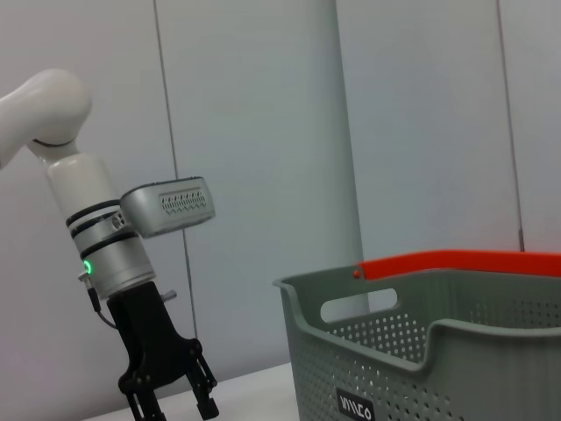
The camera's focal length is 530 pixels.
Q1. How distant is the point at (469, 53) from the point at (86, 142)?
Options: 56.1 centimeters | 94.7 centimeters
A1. 56.1 centimeters

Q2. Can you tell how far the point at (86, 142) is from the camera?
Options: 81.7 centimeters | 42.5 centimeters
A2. 81.7 centimeters

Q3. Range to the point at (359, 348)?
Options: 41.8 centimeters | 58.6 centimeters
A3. 41.8 centimeters

